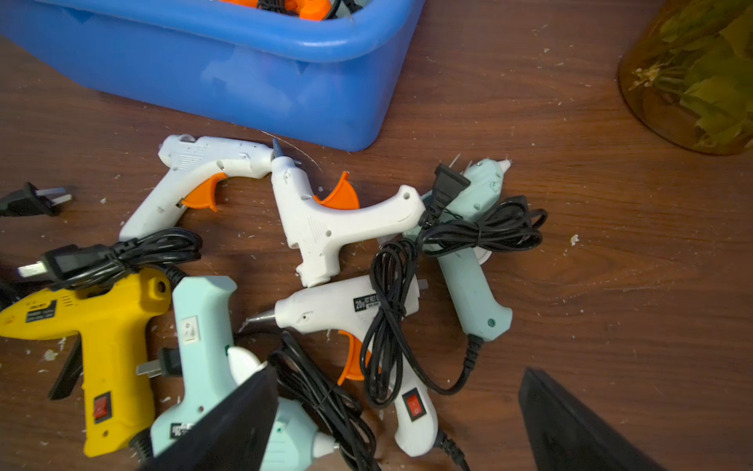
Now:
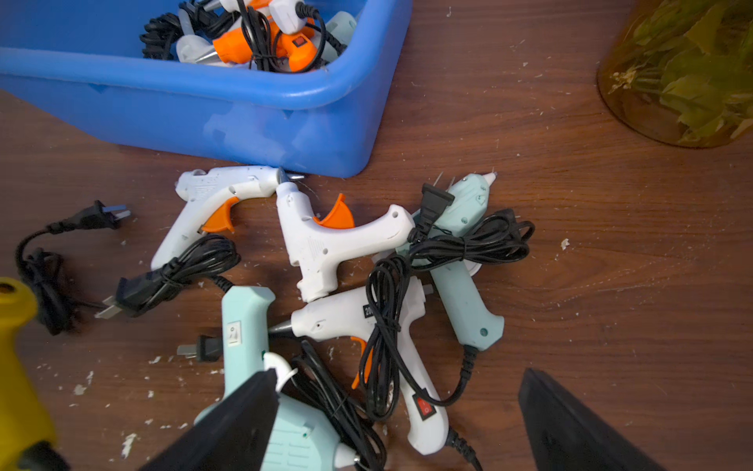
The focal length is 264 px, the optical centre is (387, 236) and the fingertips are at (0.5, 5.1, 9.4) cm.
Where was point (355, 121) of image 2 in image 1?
[369, 87]
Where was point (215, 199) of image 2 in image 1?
[200, 172]
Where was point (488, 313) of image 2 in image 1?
[496, 304]
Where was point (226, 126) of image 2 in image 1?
[227, 76]
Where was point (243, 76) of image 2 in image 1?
[255, 15]
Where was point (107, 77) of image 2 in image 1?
[90, 3]
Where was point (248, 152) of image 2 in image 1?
[249, 112]
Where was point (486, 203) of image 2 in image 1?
[500, 191]
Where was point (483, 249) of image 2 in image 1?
[497, 235]
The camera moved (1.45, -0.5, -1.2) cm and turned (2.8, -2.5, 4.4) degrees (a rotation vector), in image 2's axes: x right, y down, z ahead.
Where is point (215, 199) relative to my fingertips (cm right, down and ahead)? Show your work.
Match in image 1: (200, 172)
Lens distortion: small, but non-square pixels can throw off triangulation
Depth by eye ≈ 25.8 cm
Right of the camera = (x - centre x) × depth / focal length = (215 - 387) × 25.8 / 264 = -16.8 cm
Down from the camera = (y - centre y) × depth / focal length = (199 - 236) × 25.8 / 264 = -3.6 cm
Offset = (right, down, depth) - fingertips = (-16.8, -3.6, 25.8) - (0.5, 5.1, 9.4) = (-17.3, -8.7, 16.4) cm
Between the fingers? no
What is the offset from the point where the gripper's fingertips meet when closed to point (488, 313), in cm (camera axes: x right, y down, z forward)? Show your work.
Match in image 1: (496, 304)
Lens distortion: small
Without the rotation = (496, 304) rotated by (-2.8, 2.5, -4.4) degrees = (517, 310)
Shift in x = 517 - 488 = 29 px
Pixels from centre = 517 - 387 = 130 px
Depth = (focal length × move right - pixels from centre × move ahead) / shift = (264 × 1.45 - 130 × (-1.2)) / 29 = (382.8 - (-156)) / 29 = 538.8 / 29 = 18.6 cm
Right of the camera ≈ 7.1 cm
Down from the camera ≈ 5.0 cm
Offset = (right, down, depth) - fingertips = (7.1, 5.0, 18.6) - (0.5, 5.1, 9.4) = (6.6, -0.1, 9.2) cm
Between the fingers? no
